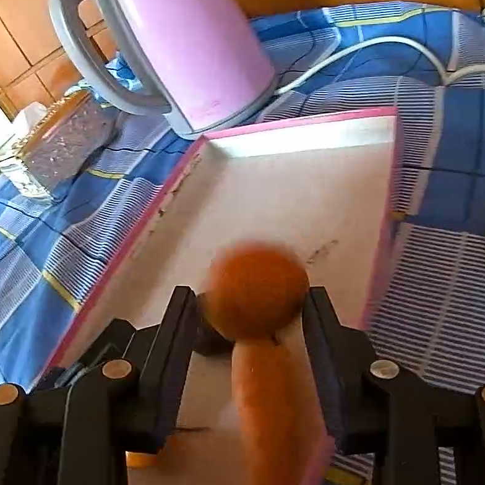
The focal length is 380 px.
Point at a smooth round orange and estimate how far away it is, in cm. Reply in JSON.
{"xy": [257, 286], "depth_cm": 10.6}
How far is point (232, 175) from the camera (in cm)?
33.6
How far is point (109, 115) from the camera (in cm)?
58.5
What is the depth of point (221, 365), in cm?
20.0
